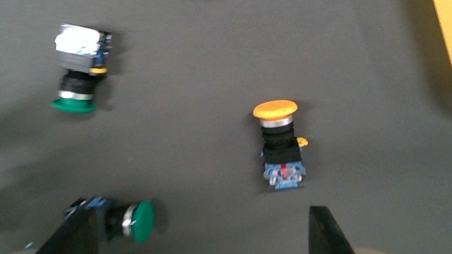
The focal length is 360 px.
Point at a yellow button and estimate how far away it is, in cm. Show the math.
Pixel: (276, 109)
Opposite edges: (254, 110), (297, 110)
Apparent size = 297 − 254 = 43 px
Actual size ≈ 3.7 cm
Depth = focal length × actual size / apparent size = 360 × 3.7 / 43 = 31.0 cm
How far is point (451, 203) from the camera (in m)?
0.342
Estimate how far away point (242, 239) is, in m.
0.366
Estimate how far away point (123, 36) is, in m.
0.342
